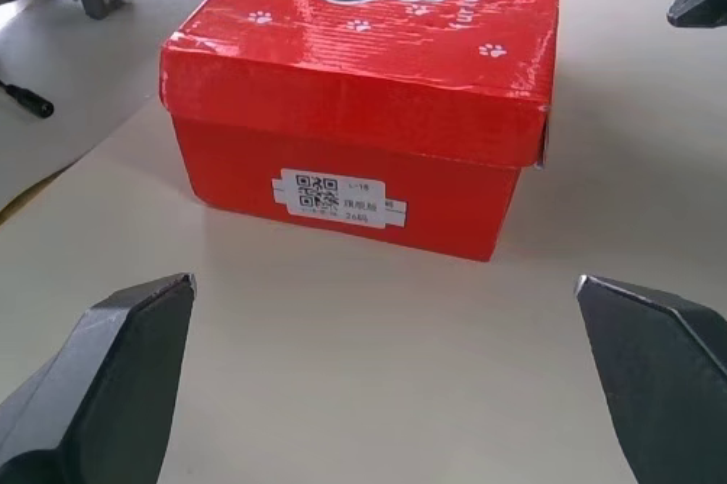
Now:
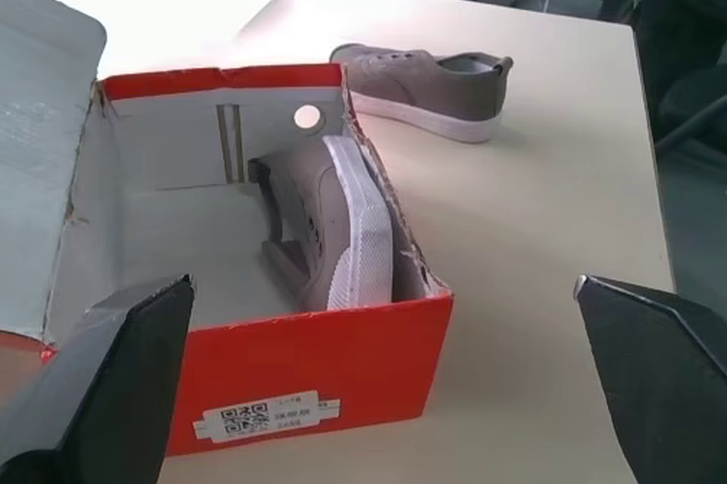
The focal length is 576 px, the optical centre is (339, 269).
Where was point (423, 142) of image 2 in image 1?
hidden
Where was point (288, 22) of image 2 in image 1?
out of view
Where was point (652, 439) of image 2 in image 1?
on the gripper
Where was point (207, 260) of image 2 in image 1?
hidden
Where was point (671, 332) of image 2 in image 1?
on the gripper
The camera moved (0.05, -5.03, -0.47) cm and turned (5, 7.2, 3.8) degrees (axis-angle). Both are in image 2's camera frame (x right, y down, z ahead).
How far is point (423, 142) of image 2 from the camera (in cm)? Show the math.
Match in image 1: hidden, so can't triangulate
Depth ≈ 44.0 cm
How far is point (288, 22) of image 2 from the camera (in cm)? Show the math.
Match in image 1: out of view, so can't triangulate
Depth ≈ 58.7 cm
